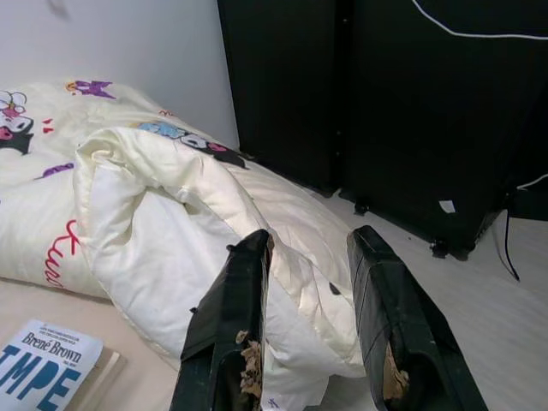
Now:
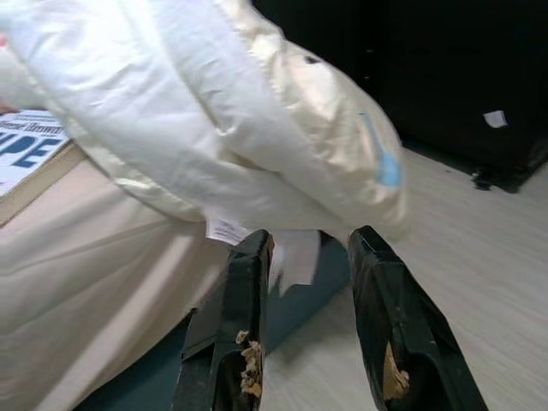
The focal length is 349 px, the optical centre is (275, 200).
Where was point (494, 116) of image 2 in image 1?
[446, 204]
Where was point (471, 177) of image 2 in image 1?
[430, 245]
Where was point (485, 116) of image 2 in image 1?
[440, 202]
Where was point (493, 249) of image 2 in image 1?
[449, 316]
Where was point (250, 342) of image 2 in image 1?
on the gripper
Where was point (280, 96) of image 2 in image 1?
[320, 338]
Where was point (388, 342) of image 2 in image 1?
on the gripper
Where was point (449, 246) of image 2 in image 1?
hidden
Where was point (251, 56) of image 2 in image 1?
[300, 314]
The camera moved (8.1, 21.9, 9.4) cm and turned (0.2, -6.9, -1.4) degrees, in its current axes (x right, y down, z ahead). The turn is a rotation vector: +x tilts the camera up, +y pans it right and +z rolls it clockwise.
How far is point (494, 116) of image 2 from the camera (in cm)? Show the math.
In image 1: (446, 204)
Lens distortion: small
With the camera's turn undone = (446, 204) rotated by (-0.2, 6.9, 1.4) degrees = (502, 211)
Shift in y = 211 − 116 = 95 px
Pixels from centre = 211 − 200 = 11 px
Depth = (focal length × move down − pixels from centre × move ahead) / shift = (349 × 21.9 − 11 × 9.4) / 95 = (7643.1 − 103.4) / 95 = 7539.7 / 95 = 79.4 cm
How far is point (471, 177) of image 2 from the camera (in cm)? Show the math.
In image 1: (430, 245)
Lens distortion: small
With the camera's turn undone = (430, 245) rotated by (-0.2, 6.9, 1.4) degrees = (482, 254)
Shift in y = 254 − 177 = 77 px
Pixels from centre = 254 − 200 = 54 px
Depth = (focal length × move down − pixels from centre × move ahead) / shift = (349 × 21.9 − 54 × 9.4) / 77 = (7643.1 − 507.6) / 77 = 7135.5 / 77 = 92.7 cm
